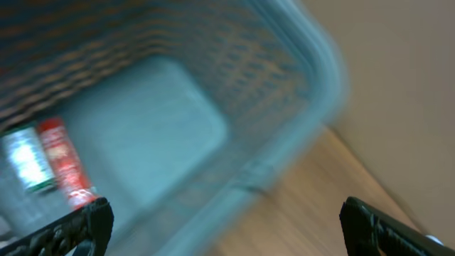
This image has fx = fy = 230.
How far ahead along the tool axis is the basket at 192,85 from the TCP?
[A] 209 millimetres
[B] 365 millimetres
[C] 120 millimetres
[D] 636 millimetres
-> B
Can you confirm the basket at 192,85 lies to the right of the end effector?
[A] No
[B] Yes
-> A
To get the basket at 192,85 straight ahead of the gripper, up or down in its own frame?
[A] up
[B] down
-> B
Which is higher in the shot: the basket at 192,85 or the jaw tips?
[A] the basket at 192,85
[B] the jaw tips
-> A
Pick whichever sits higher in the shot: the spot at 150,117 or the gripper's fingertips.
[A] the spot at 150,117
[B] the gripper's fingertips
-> A
